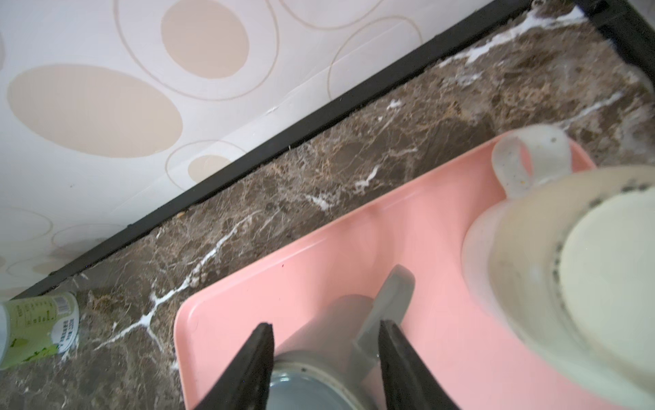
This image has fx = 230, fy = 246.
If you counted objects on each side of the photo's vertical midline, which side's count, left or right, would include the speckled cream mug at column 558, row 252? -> right
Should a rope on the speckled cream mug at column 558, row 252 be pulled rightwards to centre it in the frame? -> no
